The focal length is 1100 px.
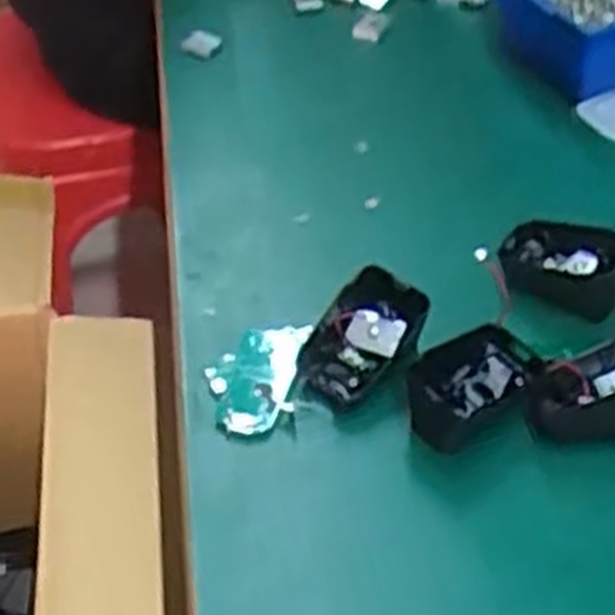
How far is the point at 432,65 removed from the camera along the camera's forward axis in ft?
2.517

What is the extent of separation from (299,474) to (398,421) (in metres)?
0.056

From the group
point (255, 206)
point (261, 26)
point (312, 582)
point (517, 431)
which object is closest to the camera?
point (312, 582)

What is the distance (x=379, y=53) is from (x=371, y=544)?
0.392 metres

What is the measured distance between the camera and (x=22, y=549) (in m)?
0.928

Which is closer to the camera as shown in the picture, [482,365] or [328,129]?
[482,365]

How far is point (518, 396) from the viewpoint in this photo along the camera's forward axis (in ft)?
1.798

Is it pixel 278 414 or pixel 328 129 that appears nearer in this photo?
pixel 278 414

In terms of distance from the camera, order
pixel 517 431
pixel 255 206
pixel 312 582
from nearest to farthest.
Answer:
pixel 312 582
pixel 517 431
pixel 255 206

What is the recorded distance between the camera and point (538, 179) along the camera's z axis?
0.702 metres

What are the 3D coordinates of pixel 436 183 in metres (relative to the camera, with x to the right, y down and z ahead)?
(0.081, -0.077, 0.695)

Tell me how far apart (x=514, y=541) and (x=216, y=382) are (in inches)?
6.68

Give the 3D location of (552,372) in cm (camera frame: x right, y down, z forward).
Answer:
(12.6, 3.3, 56.2)

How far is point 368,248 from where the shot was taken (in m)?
0.646

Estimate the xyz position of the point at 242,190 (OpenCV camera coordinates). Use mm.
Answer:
(-39, -69, 657)

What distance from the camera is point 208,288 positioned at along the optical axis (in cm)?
61.3

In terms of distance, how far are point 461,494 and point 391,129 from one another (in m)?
0.280

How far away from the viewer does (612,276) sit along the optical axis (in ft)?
1.937

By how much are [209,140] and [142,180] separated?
466 millimetres

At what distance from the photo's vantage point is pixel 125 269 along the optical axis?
1.569 m

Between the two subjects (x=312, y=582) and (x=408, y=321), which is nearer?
(x=312, y=582)

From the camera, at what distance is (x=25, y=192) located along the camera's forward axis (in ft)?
2.830

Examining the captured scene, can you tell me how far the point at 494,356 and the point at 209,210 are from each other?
0.194 meters
